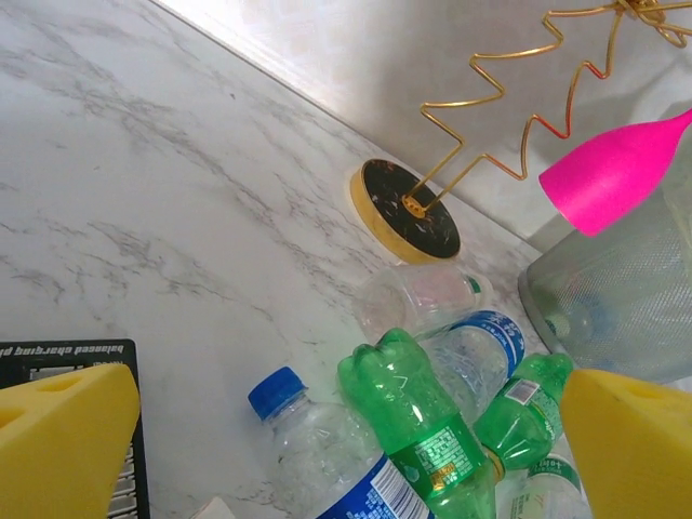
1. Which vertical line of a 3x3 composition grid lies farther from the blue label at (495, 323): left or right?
left
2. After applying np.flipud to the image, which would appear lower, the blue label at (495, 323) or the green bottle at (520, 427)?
the blue label
